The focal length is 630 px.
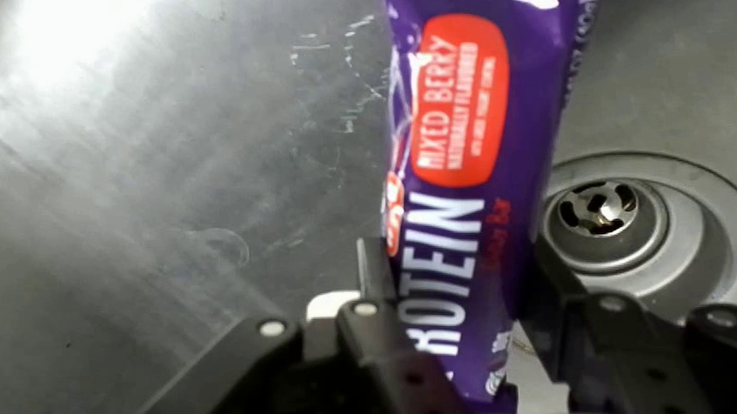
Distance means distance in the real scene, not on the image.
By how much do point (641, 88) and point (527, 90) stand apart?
11.8cm

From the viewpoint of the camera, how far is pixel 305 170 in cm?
25.9

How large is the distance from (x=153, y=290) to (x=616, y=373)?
0.789ft

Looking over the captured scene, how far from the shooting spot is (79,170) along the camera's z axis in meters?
0.270

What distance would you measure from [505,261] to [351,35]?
114mm

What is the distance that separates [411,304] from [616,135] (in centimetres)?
12.5

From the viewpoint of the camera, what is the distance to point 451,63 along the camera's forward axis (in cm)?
12.3

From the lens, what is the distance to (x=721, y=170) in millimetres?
237

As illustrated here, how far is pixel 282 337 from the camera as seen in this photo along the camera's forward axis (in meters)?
0.116

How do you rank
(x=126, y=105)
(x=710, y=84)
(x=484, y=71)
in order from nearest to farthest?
(x=484, y=71), (x=710, y=84), (x=126, y=105)

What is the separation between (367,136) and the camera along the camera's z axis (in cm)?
24.7

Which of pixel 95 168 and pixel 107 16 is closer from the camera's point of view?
pixel 107 16

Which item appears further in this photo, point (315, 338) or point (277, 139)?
point (277, 139)

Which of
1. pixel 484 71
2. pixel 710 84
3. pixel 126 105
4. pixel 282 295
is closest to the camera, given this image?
pixel 484 71

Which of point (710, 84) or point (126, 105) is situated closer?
point (710, 84)

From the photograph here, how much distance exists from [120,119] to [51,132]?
1.29 inches

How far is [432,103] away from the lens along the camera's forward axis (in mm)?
127

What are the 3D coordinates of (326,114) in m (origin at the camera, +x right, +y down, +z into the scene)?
(-0.016, -0.036, 0.244)

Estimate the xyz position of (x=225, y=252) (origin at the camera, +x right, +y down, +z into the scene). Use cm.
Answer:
(-6.5, 2.1, 28.7)

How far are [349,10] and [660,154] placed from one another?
0.124 m

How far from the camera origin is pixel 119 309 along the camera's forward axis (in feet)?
0.940

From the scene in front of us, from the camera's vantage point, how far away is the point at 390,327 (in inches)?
4.59

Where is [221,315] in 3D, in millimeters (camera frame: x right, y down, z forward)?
(-71, 52, 303)
